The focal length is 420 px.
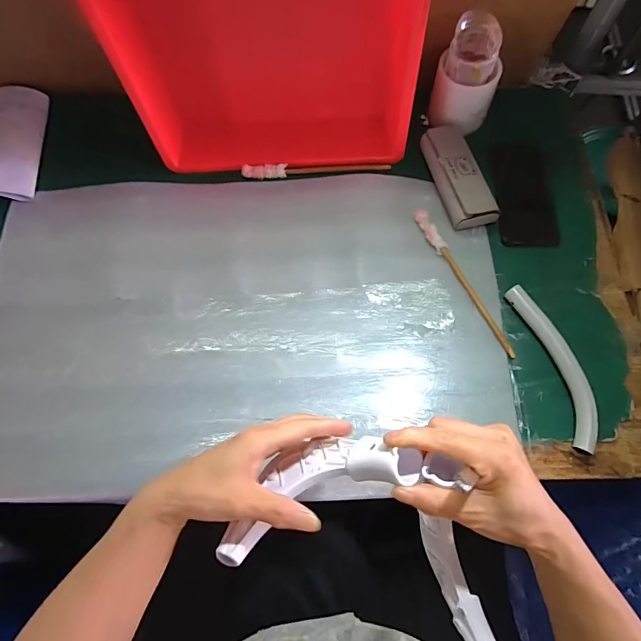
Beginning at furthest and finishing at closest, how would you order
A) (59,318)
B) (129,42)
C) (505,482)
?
1. (59,318)
2. (129,42)
3. (505,482)

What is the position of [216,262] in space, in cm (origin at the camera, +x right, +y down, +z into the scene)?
(-13.6, -7.7, 56.2)

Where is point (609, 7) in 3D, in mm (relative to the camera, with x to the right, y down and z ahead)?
(387, -418, 537)

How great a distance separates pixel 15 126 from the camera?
650mm

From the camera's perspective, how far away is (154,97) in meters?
0.53

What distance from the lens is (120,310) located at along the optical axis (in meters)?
0.54

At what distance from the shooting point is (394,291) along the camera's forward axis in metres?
0.54

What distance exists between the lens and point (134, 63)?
19.32 inches

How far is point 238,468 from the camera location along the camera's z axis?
303 mm

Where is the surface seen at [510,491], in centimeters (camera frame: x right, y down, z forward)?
(12.5, 11.2, 26.5)

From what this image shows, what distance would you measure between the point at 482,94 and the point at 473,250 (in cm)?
22.6

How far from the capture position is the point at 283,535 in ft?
1.58

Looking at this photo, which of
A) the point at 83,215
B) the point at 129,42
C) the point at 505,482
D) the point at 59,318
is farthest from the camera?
the point at 83,215

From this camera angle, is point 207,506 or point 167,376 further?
point 167,376

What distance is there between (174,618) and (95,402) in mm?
250

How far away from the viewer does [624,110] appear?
128.5cm

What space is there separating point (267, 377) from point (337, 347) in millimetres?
92

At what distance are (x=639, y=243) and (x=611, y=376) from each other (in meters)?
0.20

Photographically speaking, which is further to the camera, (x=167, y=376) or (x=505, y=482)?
(x=167, y=376)

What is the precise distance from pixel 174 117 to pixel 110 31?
125 millimetres

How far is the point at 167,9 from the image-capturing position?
18.53 inches

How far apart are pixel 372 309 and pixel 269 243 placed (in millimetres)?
167

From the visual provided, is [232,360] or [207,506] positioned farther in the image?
[232,360]
